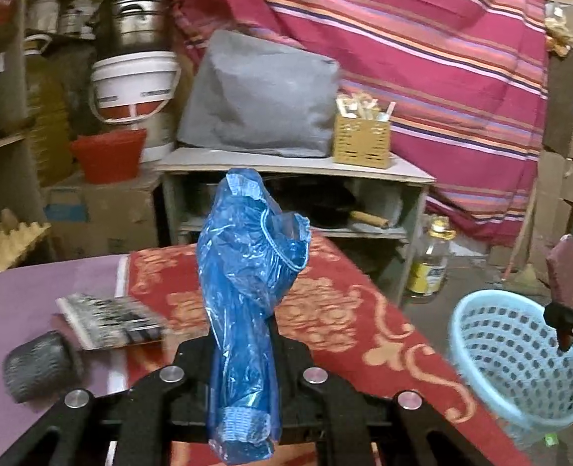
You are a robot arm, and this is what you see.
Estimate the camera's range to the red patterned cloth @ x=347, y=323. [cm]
35.1 centimeters
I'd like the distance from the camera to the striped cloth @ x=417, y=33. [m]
0.939 meters
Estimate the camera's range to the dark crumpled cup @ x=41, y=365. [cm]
19.3 centimeters
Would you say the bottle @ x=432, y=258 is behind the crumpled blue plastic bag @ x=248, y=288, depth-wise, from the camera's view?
Yes
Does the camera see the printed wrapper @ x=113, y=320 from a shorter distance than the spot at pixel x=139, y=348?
Yes
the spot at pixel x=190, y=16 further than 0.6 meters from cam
Yes
